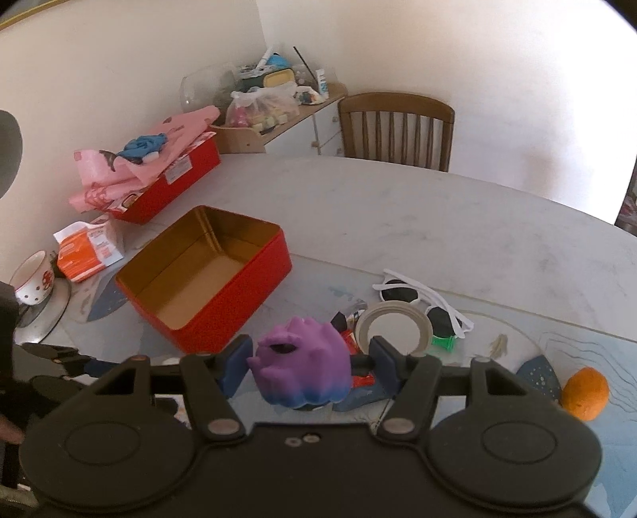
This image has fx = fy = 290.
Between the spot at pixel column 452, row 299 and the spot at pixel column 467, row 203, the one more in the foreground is the spot at pixel column 452, row 299.
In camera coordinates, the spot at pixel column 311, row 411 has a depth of 254 mm.
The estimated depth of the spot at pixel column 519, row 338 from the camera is 261 mm.
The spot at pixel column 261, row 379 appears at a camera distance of 118 mm.
